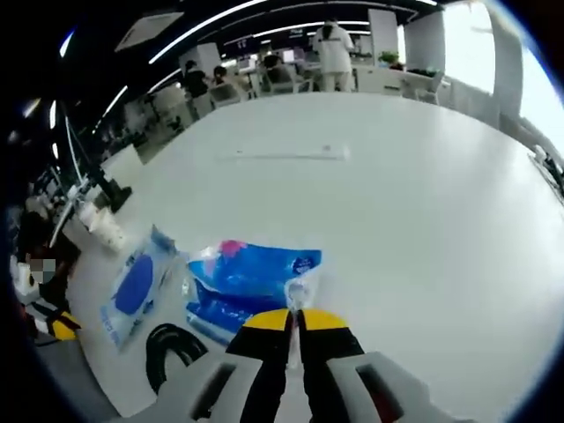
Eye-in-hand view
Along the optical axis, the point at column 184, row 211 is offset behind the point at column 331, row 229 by 3 inches.
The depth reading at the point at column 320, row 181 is 11 inches.
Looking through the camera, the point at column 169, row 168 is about 18 inches away.
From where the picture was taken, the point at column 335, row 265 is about 7 inches away.
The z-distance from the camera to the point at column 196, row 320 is 6 inches.
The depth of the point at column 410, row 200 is 9 inches.
